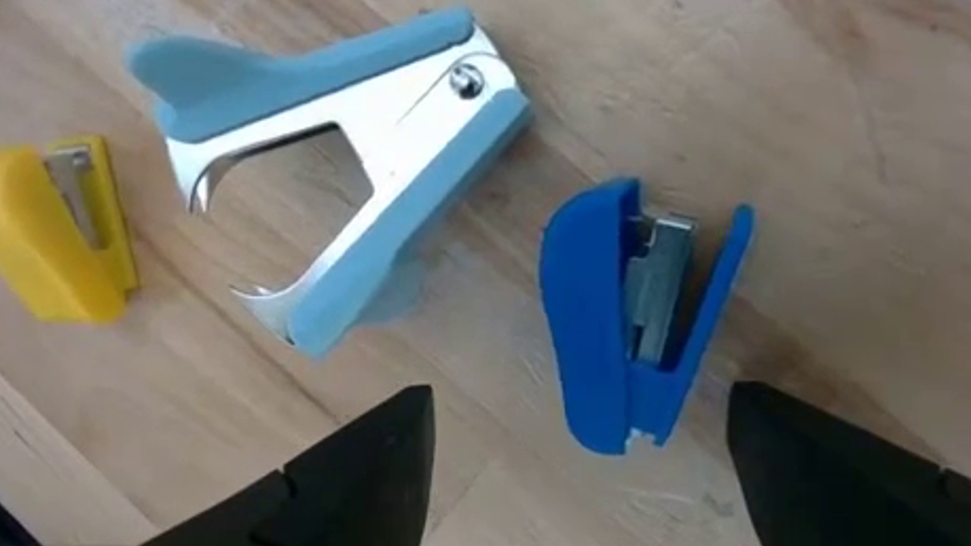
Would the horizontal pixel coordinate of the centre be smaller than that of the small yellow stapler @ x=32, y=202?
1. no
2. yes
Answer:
1.
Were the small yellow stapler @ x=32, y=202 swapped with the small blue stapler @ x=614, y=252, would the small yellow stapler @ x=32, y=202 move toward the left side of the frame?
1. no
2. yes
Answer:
1.
